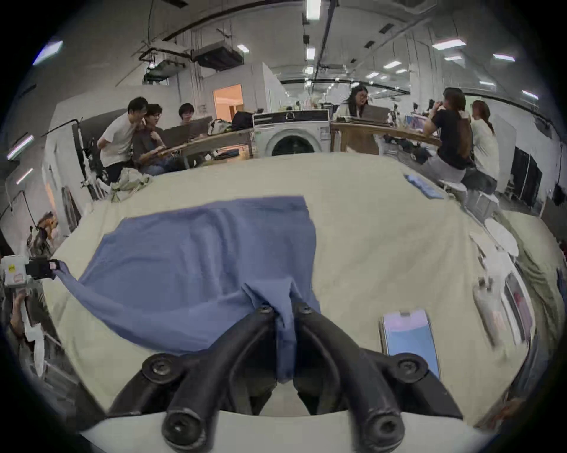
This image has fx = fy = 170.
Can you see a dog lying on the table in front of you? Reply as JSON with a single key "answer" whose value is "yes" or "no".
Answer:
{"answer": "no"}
Report the point-to-point distance between the phone at column 410, row 341 and pixel column 174, row 187. Report lengths in cm.
Answer:
It's about 91.6 centimeters.
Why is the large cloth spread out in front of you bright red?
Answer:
The large cloth isn't red; it is blue.
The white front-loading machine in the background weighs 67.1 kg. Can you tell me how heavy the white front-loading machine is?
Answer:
The white front-loading machine weighs 67.1 kg.
Of pixel column 364, row 238 and the phone at column 410, row 341, which sits deeper in the scene?
Answer:
The farther one is pixel column 364, row 238.
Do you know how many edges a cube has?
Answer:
A cube has 12 edges.
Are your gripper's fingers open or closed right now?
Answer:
Closed, pinching the cloth
